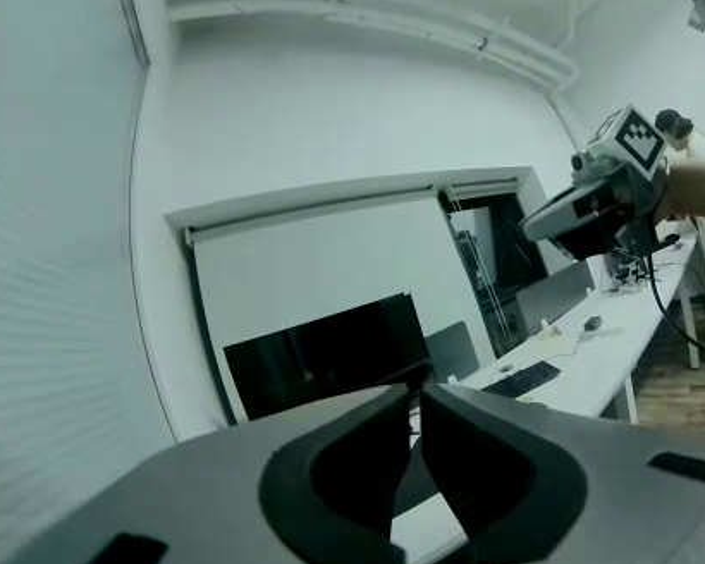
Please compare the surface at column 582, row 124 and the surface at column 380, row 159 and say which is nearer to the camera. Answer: the surface at column 380, row 159
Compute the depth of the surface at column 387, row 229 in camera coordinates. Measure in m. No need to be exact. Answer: around 1.3 m
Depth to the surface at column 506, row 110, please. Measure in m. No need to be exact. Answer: around 1.6 m
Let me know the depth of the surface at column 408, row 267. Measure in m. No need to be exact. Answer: around 1.3 m
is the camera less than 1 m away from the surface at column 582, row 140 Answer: no
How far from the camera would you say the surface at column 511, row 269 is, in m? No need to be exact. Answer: around 1.8 m
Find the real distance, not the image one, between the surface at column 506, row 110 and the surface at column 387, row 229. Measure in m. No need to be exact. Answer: around 1.6 m
